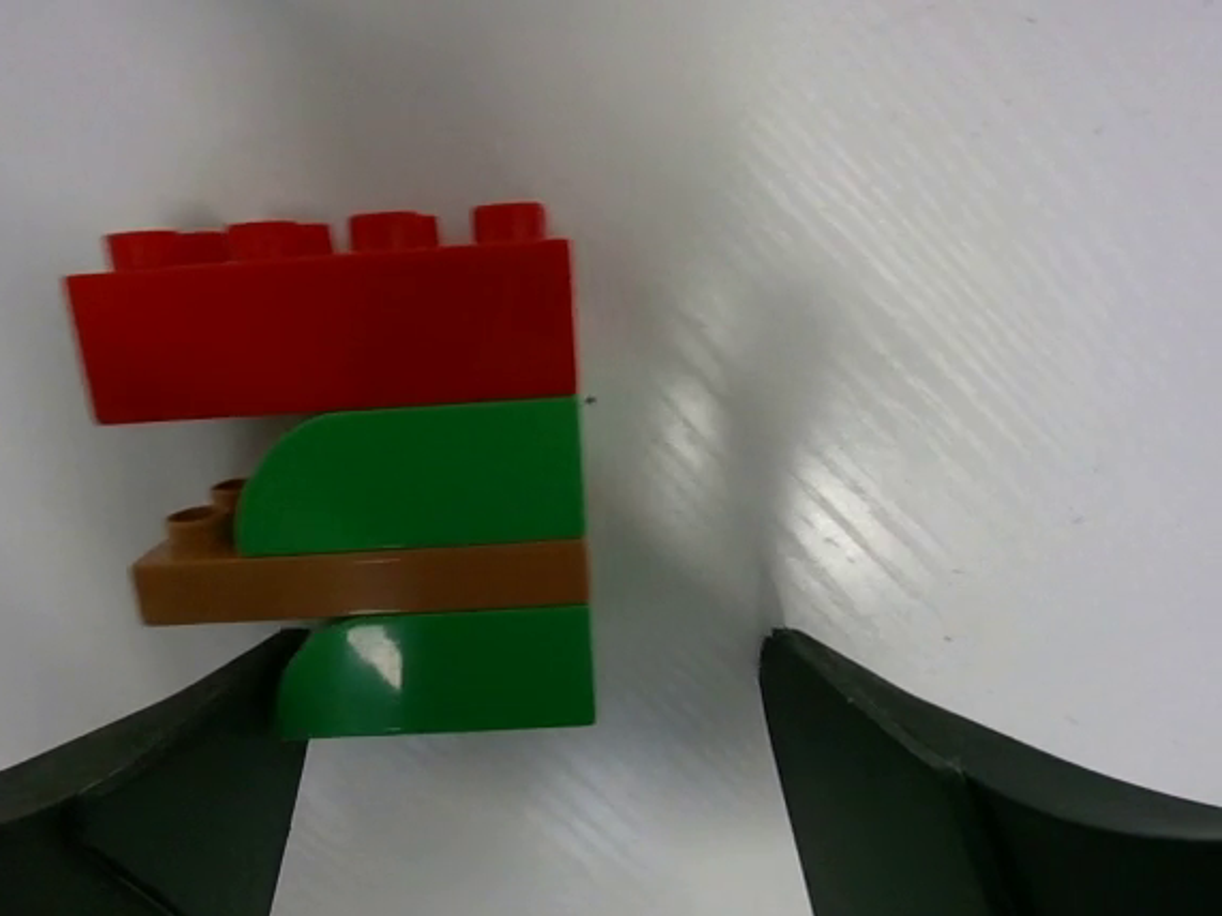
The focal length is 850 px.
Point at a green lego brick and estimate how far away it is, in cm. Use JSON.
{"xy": [491, 668], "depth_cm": 12.0}
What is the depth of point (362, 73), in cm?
12.3
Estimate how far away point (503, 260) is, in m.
0.10
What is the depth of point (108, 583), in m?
0.15
